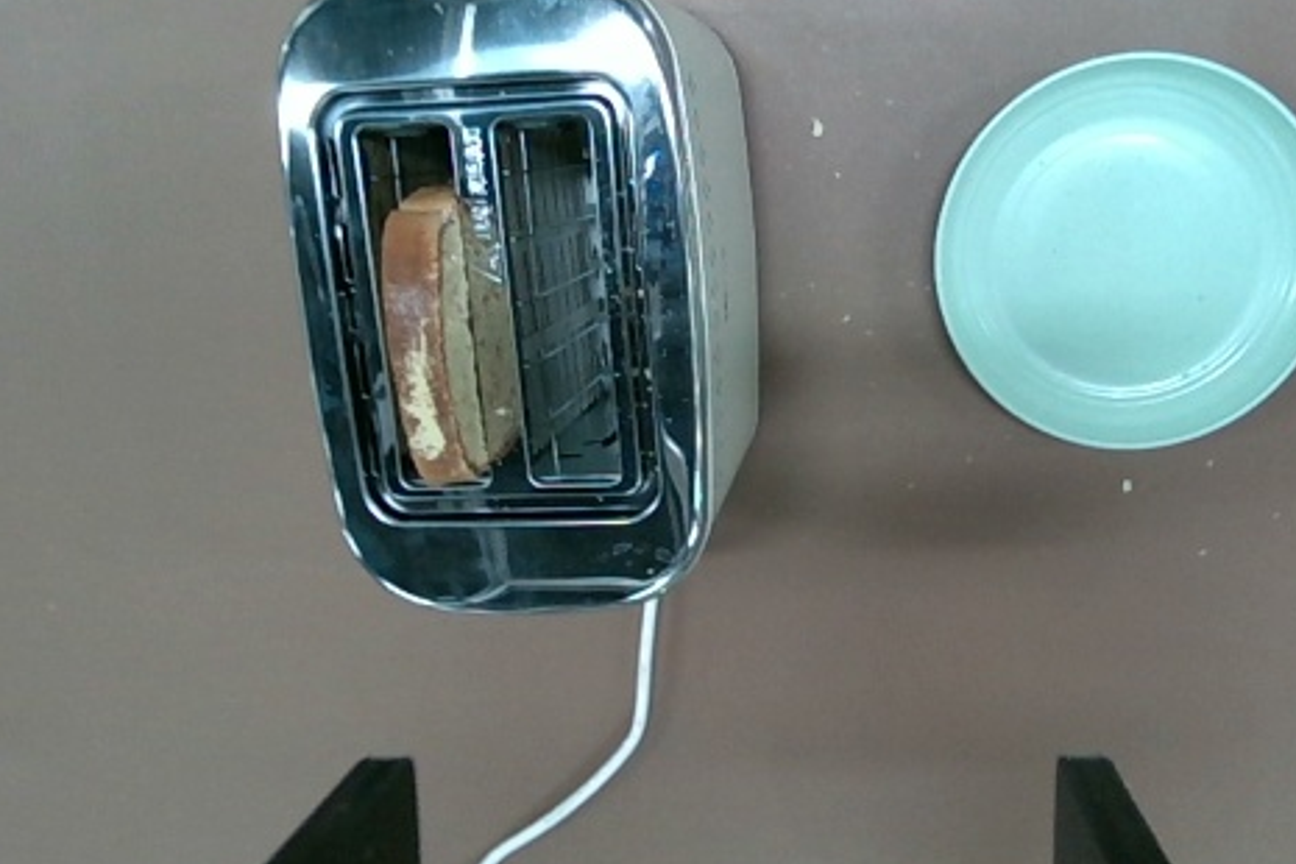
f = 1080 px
length (the bread slice at column 450, row 330):
107 mm
the mint-green plate depth value:
553 mm
camera depth of the bread slice at column 450, row 330:
370 mm
spatial distance the mint-green plate at column 1138, row 232 to the bread slice at column 450, row 330:
350 mm
